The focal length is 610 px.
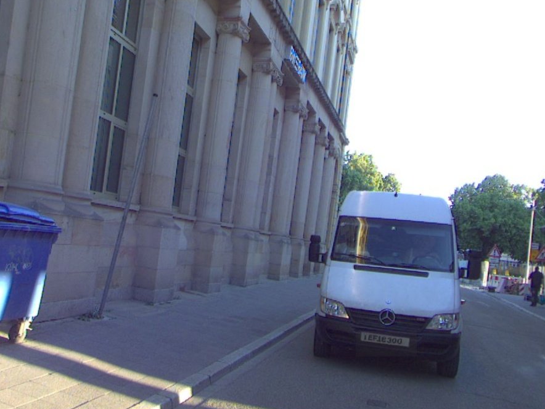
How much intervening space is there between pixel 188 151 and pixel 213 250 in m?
2.16

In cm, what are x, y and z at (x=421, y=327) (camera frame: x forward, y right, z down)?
(783, 181, 147)

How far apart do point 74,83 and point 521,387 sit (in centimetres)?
695

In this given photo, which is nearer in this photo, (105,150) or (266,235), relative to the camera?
(105,150)

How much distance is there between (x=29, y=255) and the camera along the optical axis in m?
5.65

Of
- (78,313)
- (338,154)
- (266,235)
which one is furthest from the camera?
(338,154)

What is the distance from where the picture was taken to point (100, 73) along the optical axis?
799 cm

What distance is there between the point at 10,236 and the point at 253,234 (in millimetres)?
11401

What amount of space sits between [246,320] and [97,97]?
186 inches

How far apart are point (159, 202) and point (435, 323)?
5.08m

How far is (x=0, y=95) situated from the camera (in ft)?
22.4

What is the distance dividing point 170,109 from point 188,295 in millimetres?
3721

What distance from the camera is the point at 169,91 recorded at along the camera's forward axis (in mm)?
10679

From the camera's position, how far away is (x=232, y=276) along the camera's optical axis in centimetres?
1623

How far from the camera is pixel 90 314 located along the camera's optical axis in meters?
7.93

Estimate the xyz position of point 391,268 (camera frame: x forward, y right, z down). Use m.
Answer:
(8.45, 1.56, 0.84)

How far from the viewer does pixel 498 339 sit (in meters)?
13.7

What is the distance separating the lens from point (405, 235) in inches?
424

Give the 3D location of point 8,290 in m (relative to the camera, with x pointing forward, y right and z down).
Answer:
(5.42, -2.48, 0.77)

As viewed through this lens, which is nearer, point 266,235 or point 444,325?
point 444,325

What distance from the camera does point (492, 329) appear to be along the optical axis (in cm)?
1603

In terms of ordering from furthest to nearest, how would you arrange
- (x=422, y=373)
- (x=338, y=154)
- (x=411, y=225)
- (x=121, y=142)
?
(x=338, y=154) → (x=121, y=142) → (x=411, y=225) → (x=422, y=373)

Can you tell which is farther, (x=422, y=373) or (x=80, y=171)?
(x=422, y=373)
